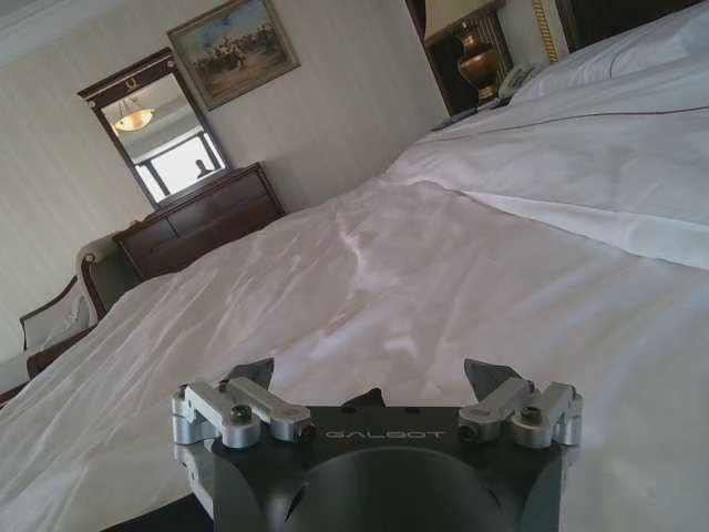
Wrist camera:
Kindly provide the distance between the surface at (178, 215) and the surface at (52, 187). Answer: 1141mm.
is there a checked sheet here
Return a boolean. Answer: False
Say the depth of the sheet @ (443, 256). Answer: 576mm.
